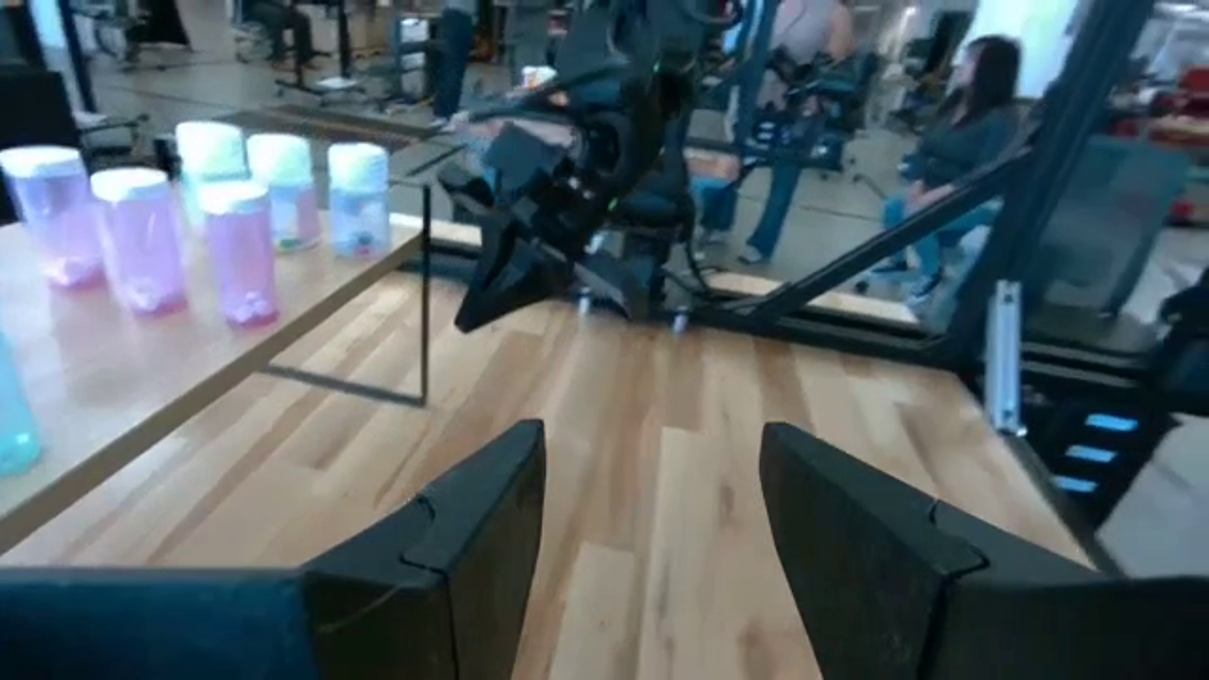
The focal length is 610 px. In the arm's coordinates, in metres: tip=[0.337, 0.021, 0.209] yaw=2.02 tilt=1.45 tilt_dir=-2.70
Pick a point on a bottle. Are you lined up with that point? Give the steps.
Bottle: pixel (44, 169)
Spot straight below the gripper: below the picture
Gap right in the picture ≈ -0.259 m
Gap up in the picture ≈ 0.181 m
Picture right, in the arm's axes = (cos(yaw), sin(yaw)) = (cos(2.02), sin(2.02)) = (-0.434, 0.901)
Picture up, in the arm's axes = (-sin(yaw), cos(yaw)) = (-0.901, -0.434)
Move = gap right × picture right + gap up × picture up = -0.259 × (-0.434, 0.901) + 0.181 × (-0.901, -0.434) = (-0.051, -0.312) m
Target = tip + move = (0.337, 0.021) + (-0.051, -0.312) = (0.286, -0.291) m
Length of the move = √((-0.051)² + (-0.312)²) = 0.316 m
Lined up (within 0.02 m)? 0.316 ≥ 0.02, so no
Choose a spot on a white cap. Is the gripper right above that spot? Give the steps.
White cap: pixel (359, 169)
Spot straight below the gripper: below the picture
Gap right in the picture ≈ -0.158 m
Gap up in the picture ≈ 0.279 m
Picture right, in the arm's axes = (cos(yaw), sin(yaw)) = (cos(2.02), sin(2.02)) = (-0.434, 0.901)
Picture up, in the arm's axes = (-sin(yaw), cos(yaw)) = (-0.901, -0.434)
Move = gap right × picture right + gap up × picture up = -0.158 × (-0.434, 0.901) + 0.279 × (-0.901, -0.434) = (-0.183, -0.263) m
Target = tip + move = (0.337, 0.021) + (-0.183, -0.263) = (0.154, -0.242) m
Length of the move = √((-0.183)² + (-0.263)²) = 0.320 m
Lined up (within 0.02 m)? 0.320 ≥ 0.02, so no
